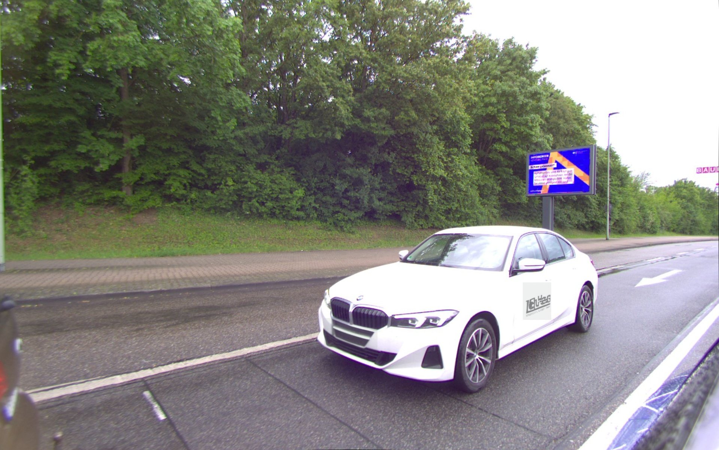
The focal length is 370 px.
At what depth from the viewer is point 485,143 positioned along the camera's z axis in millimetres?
28286

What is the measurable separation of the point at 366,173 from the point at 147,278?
12489 millimetres

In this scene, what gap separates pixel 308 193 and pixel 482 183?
13678mm

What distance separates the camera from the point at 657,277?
10040 mm

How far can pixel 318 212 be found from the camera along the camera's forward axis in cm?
1945

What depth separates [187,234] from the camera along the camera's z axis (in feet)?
50.5

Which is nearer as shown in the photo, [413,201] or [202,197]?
[202,197]

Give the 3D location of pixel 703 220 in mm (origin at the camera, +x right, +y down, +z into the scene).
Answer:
(61477, -17, 65560)

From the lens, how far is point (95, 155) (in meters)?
13.3

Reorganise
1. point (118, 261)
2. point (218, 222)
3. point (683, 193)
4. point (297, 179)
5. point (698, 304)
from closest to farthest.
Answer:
point (698, 304) → point (118, 261) → point (218, 222) → point (297, 179) → point (683, 193)

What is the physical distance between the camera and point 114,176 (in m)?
15.6

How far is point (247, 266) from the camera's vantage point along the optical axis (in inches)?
430

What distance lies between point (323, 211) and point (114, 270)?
35.7ft

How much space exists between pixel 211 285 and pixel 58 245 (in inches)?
329

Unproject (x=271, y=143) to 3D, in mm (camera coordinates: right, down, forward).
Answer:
(-5009, -4489, 22327)

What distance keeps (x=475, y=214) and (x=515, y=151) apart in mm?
5313

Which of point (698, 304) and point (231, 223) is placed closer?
point (698, 304)

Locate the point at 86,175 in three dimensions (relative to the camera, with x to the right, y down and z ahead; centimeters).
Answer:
(-1162, -188, 1609)

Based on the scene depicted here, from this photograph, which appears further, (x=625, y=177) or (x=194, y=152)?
(x=625, y=177)

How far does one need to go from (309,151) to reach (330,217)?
12.7 ft

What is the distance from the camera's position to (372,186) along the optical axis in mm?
20514

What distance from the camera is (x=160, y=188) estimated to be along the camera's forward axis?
1623 centimetres

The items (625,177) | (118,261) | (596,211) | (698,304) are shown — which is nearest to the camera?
(698,304)
